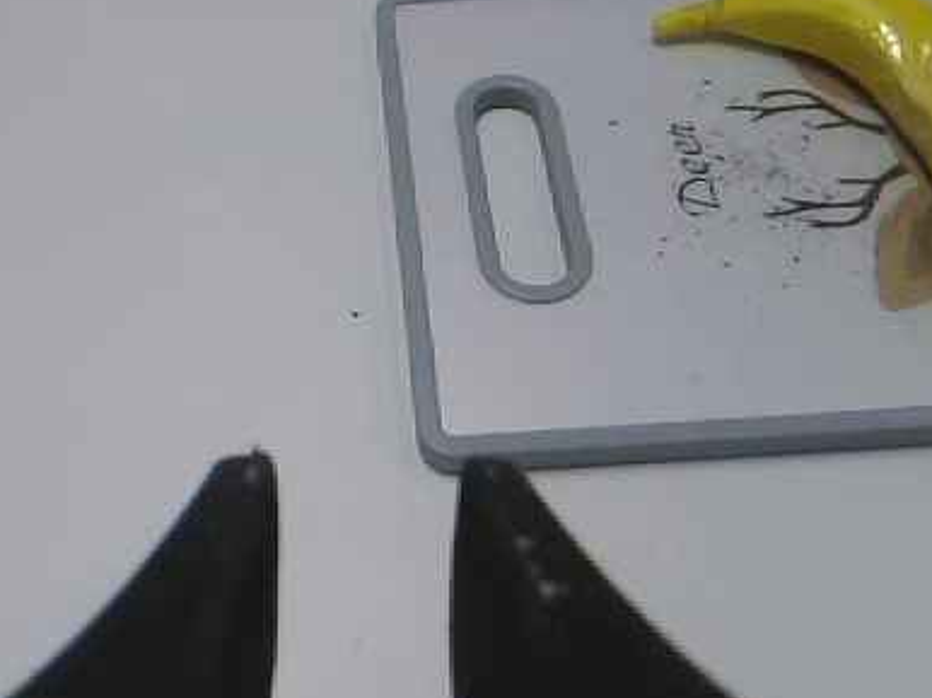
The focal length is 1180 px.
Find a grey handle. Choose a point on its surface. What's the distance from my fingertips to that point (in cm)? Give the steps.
Where the fingertips would meet: at (367, 555), depth ~ 12.0 cm
Grey handle: at (501, 90), depth ~ 46.5 cm
Forward = object depth - fingertip depth = 46.5 - 12.0 = 34.5 cm
Right of the fingertips ~ 5.9 cm
Down from the fingertips ~ -8.9 cm
Straight-line distance = sqrt(forward**2 + right**2 + down**2) = sqrt(34.5**2 + 5.9**2 + (-8.9)**2) = 36.1 cm
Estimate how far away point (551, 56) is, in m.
0.475
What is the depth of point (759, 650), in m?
0.331
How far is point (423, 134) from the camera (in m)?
0.453
